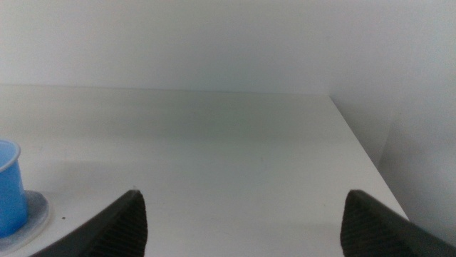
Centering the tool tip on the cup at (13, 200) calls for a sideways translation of 0.21 meters to the left.
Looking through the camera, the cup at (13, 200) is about 0.30 meters away.
